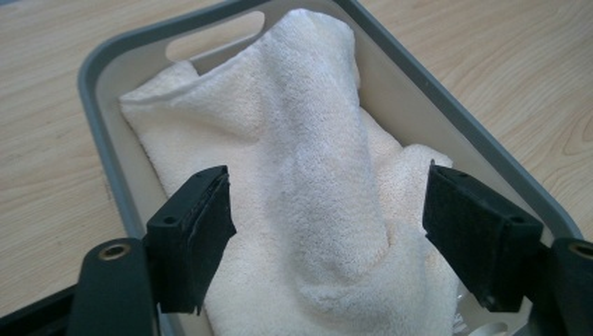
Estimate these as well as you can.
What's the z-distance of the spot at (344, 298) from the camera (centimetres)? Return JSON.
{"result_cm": 13.3}
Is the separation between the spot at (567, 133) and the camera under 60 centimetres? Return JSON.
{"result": true}
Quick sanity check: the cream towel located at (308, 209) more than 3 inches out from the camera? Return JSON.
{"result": true}
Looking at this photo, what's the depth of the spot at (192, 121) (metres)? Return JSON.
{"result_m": 0.209}
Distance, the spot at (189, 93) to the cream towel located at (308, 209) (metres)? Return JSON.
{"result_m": 0.110}
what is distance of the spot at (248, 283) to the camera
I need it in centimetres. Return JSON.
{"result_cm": 17.1}
